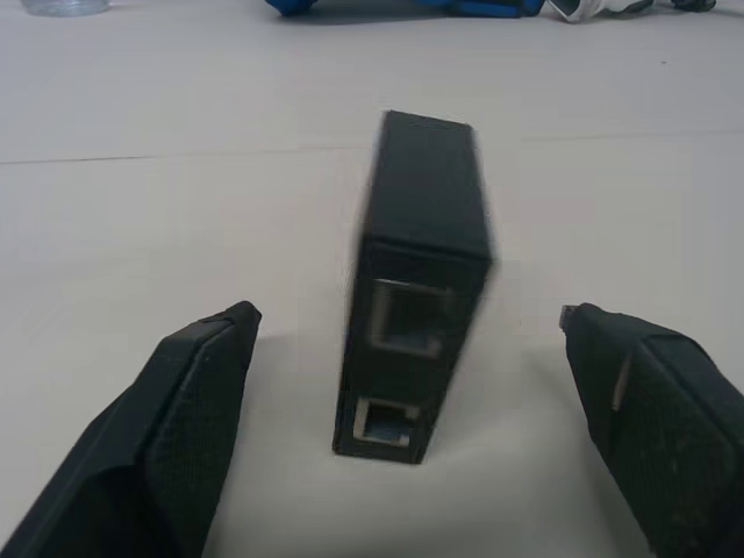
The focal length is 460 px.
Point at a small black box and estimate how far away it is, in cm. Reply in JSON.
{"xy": [417, 280], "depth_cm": 7.1}
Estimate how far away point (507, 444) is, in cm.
10.1
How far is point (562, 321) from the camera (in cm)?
11.3
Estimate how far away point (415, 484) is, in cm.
9.6
